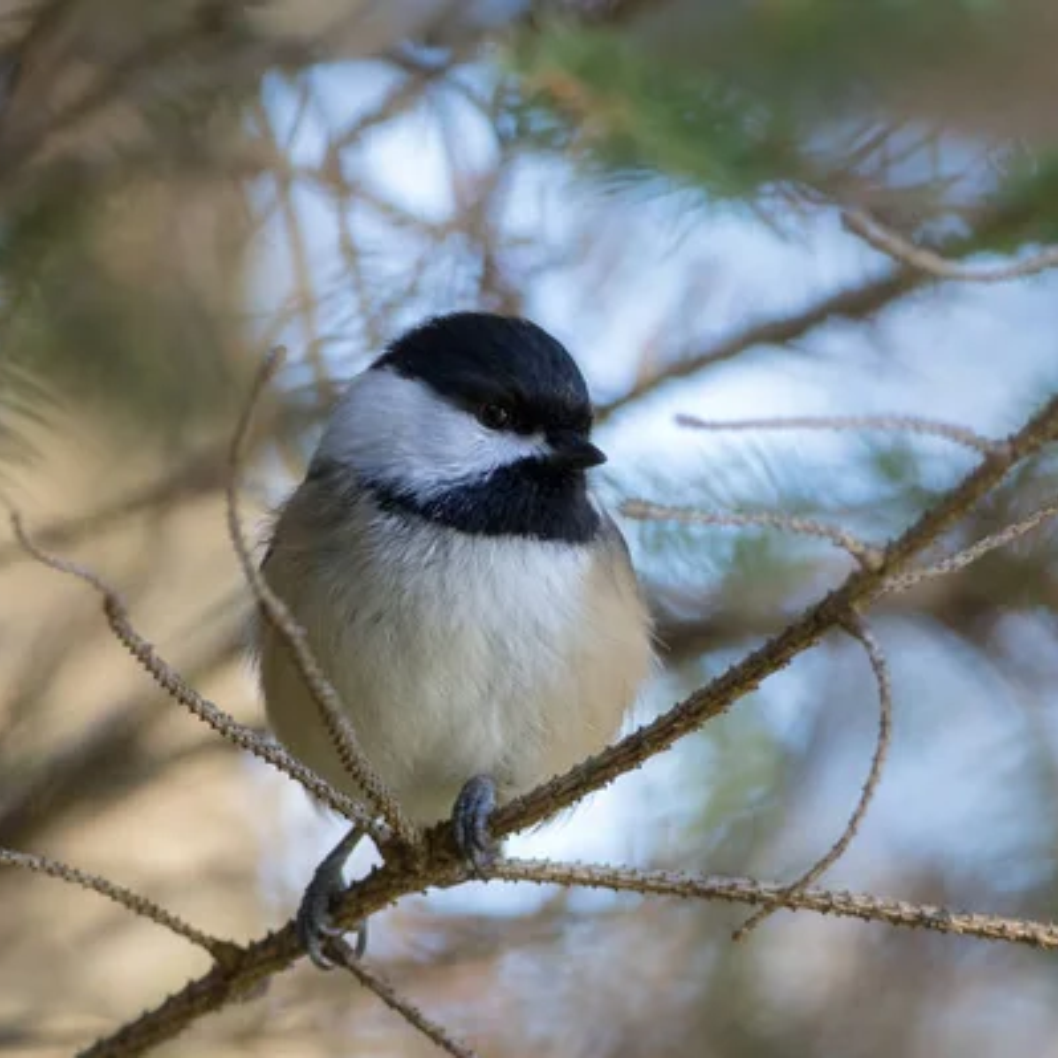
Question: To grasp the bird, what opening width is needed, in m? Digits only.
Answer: 0.056

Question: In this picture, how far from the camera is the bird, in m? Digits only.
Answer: 0.376

